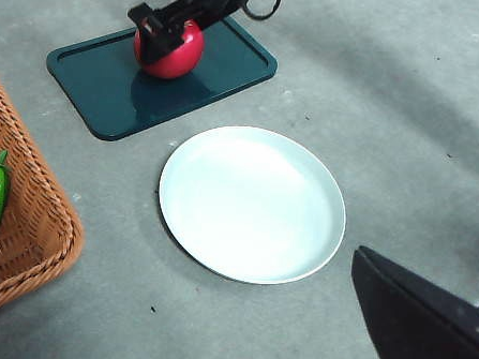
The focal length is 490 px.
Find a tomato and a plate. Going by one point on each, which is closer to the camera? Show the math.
Tomato: at (175, 64), depth ~ 57.0 cm
Plate: at (251, 204), depth ~ 49.6 cm
Compare the depths: 49.6 < 57.0
Closer to the camera: plate
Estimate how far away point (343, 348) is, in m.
0.414
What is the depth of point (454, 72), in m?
0.673
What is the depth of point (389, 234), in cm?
49.2
